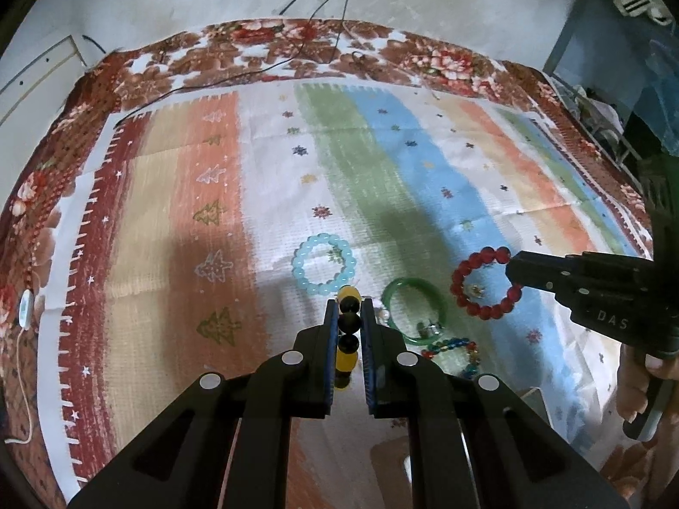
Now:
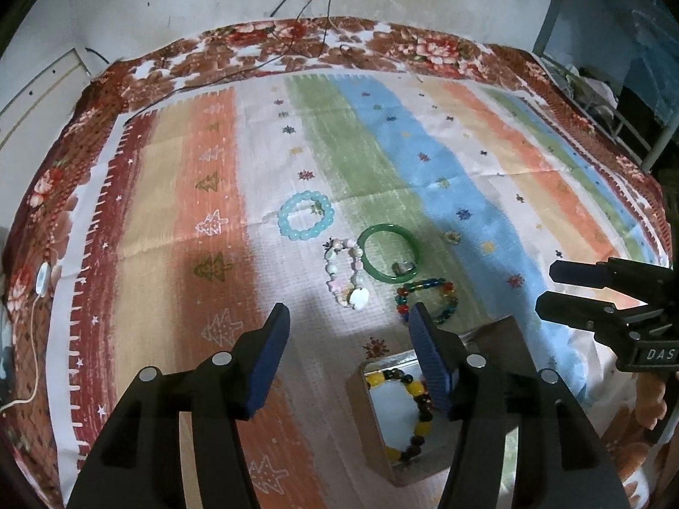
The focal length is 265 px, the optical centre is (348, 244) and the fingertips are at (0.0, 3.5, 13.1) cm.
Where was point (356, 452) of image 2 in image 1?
out of view
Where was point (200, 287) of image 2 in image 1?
[206, 349]
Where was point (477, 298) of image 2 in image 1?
[497, 357]
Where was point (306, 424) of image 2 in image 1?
[334, 495]
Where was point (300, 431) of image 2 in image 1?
[326, 500]
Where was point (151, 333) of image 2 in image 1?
[153, 398]
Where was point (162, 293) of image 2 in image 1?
[160, 351]
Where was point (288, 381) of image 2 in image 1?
[313, 455]
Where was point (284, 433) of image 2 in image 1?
[310, 503]
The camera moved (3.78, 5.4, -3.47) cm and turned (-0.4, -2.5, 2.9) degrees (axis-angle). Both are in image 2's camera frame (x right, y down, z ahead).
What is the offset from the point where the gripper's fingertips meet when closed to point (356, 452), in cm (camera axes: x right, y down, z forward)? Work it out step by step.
In image 1: out of view, so can't triangulate
Estimated depth ≈ 17.1 cm
Right of the camera ≈ 0.7 cm
Down from the camera ≈ 17.3 cm
Offset = (right, down, depth) − fingertips = (0.7, 17.3, 17.1) − (0.0, 3.5, 13.1) = (0.7, 13.8, 4.0) cm
If I closed now, would that point be between the fingertips? no
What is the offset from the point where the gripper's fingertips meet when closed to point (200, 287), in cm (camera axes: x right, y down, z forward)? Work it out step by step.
In image 1: (206, 349)
Lens distortion: too large to triangulate
Estimated depth ≈ 23.9 cm
Right of the camera ≈ -15.2 cm
Down from the camera ≈ 4.3 cm
Offset = (right, down, depth) − fingertips = (-15.2, 4.3, 23.9) − (0.0, 3.5, 13.1) = (-15.2, 0.8, 10.8) cm
If I closed now, would that point be between the fingertips? no
